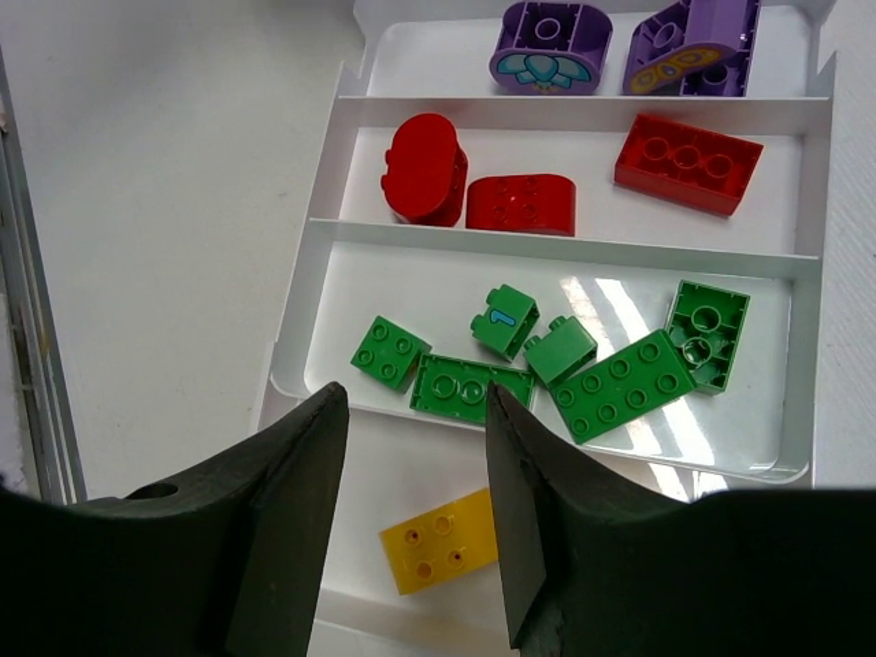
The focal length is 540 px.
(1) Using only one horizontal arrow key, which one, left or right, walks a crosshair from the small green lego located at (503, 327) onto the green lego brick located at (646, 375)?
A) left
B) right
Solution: B)
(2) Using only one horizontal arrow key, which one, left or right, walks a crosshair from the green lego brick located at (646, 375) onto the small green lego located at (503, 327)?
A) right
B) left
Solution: B)
